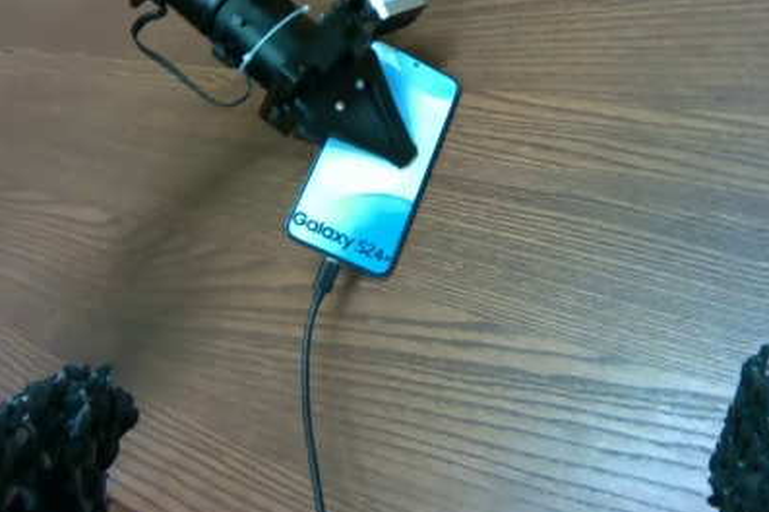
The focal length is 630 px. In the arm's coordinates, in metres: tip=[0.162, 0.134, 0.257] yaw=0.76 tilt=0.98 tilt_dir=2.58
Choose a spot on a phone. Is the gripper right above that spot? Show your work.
Phone: pixel (357, 204)
Spot straight below the gripper: (615, 487)
Offset right in the image ≈ -0.145 m
Offset up in the image ≈ 0.174 m
Image right, in the arm's axes = (cos(yaw), sin(yaw)) = (cos(0.76), sin(0.76)) = (0.725, 0.689)
Image up, in the arm's axes = (-sin(yaw), cos(yaw)) = (-0.689, 0.725)
Move = offset right * image right + offset up * image up = -0.145 * (0.725, 0.689) + 0.174 * (-0.689, 0.725) = (-0.225, 0.026) m
Target = tip + move = (0.162, 0.134) + (-0.225, 0.026) = (-0.063, 0.160) m
Length of the move = sqrt((-0.225)^2 + 0.026^2) = 0.226 m
Lined up (within 0.02 m)? 0.226 >= 0.02, so no
